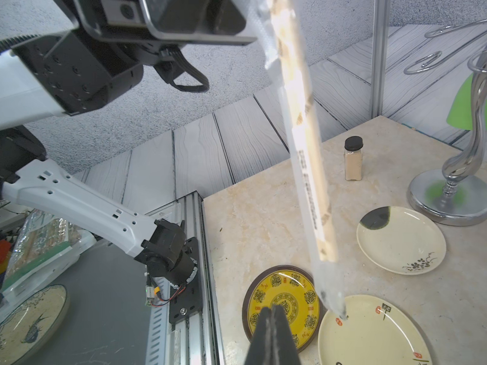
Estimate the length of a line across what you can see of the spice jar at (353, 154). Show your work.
Physical size ~ 11.1 cm
Edges: (352, 180), (354, 136)
Size in the image = sqrt((354 - 352)**2 + (180 - 136)**2) = 44 px
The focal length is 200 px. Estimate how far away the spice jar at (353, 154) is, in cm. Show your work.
Depth = focal length * physical size / size in the image = 200 * 11.1 / 44 = 50.5 cm
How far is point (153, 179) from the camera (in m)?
0.643
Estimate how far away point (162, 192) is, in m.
0.678
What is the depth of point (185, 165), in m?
0.650
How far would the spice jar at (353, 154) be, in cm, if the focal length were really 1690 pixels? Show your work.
Depth = focal length * physical size / size in the image = 1690 * 11.1 / 44 = 426.3 cm
